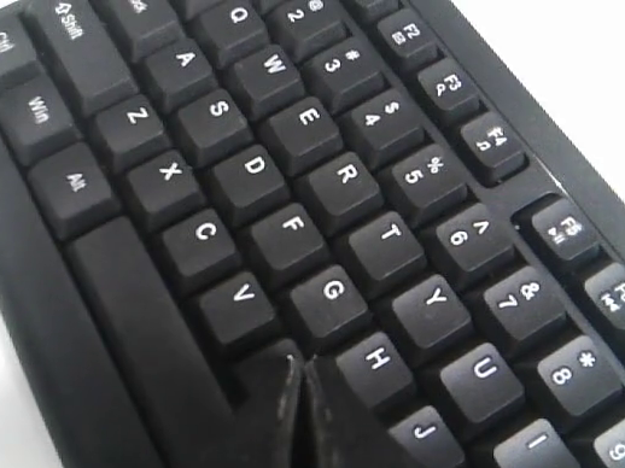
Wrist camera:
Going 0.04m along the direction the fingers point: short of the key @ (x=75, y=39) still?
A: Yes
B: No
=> A
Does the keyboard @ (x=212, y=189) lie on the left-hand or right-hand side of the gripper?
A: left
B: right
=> A
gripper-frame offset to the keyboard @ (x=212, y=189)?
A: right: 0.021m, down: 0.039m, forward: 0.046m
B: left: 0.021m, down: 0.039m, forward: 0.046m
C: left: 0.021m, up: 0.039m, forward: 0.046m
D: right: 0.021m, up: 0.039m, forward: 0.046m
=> C
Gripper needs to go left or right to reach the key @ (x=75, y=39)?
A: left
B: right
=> A
